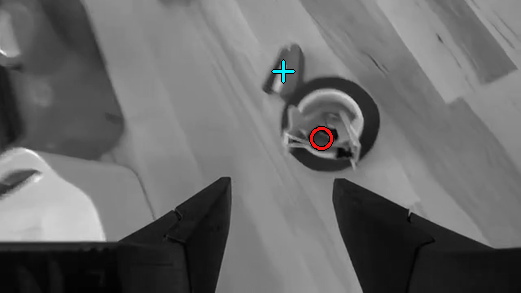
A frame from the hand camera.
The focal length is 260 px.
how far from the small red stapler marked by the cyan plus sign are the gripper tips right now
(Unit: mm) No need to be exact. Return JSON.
{"estimate_mm": 119}

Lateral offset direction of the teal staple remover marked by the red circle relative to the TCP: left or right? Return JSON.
{"estimate": "right"}

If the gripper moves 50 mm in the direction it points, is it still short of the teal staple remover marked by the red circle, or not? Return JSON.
{"estimate": true}

